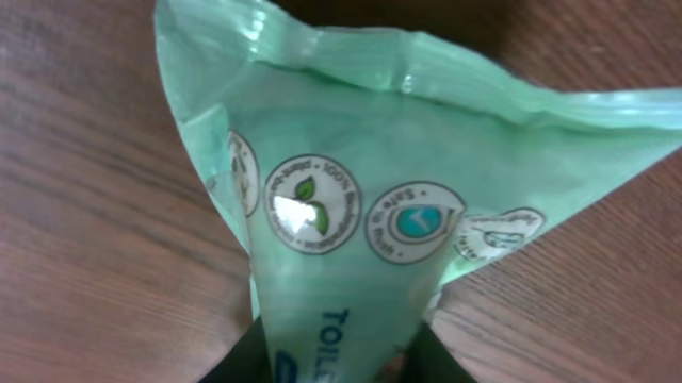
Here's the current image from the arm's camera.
**Question:** Of the spot at pixel (494, 179) and the spot at pixel (665, 209), which lies nearer to the camera?
**Answer:** the spot at pixel (494, 179)

**Question:** Depth comparison between the spot at pixel (81, 109) and the spot at pixel (478, 283): which is farther?
**Answer:** the spot at pixel (478, 283)

**Question:** Distance of the spot at pixel (160, 246) from the lens, in cm?
**Answer:** 9.5 cm

**Question:** What's the as-the-crow-flies distance from the spot at pixel (478, 283) to the spot at pixel (224, 62), in cm?
**Answer:** 9.7 cm

**Question:** depth of the spot at pixel (224, 62)
(Unit: cm)
**Answer:** 6.6 cm

**Question:** dist the spot at pixel (160, 246) to the spot at pixel (555, 202), in cm?
**Answer:** 10.2 cm

